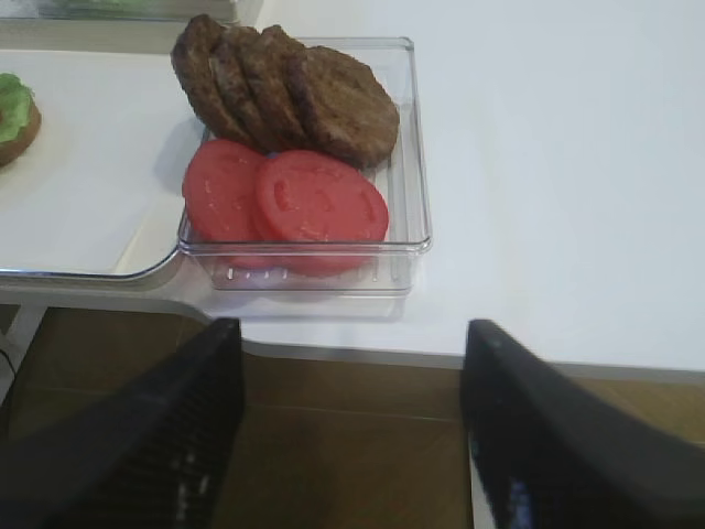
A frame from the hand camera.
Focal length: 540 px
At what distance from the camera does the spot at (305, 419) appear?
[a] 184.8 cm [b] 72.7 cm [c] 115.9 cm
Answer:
c
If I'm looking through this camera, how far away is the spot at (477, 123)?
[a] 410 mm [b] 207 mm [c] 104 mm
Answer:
a
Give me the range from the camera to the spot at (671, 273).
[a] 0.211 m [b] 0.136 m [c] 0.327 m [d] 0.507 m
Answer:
c
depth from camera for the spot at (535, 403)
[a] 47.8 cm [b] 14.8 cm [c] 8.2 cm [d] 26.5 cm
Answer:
c
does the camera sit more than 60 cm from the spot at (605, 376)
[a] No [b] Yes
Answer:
a
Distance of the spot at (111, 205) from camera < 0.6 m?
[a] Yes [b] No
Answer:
a
